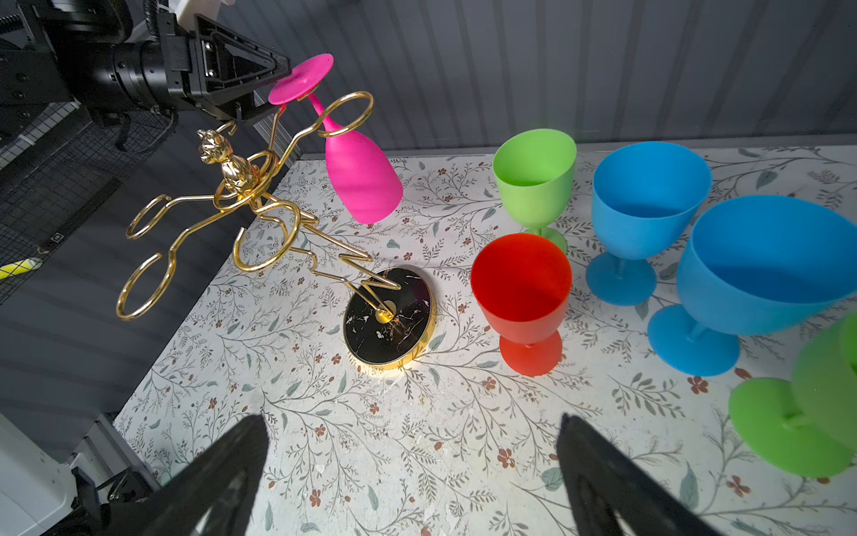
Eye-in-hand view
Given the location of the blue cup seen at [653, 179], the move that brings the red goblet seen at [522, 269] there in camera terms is 0.123 meters right, 0.081 meters up and 0.012 meters back.
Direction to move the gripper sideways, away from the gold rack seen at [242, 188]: right.
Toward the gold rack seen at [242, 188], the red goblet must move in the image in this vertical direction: up.
